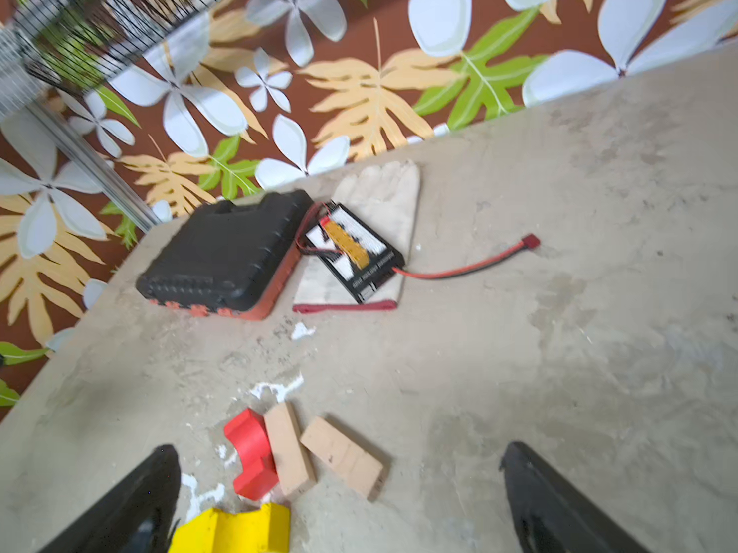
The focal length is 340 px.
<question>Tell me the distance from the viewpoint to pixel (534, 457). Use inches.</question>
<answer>3.4</answer>
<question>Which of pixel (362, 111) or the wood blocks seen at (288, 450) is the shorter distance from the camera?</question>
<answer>wood blocks seen at (288, 450)</answer>
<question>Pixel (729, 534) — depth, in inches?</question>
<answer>7.5</answer>
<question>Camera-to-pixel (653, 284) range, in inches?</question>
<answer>11.0</answer>
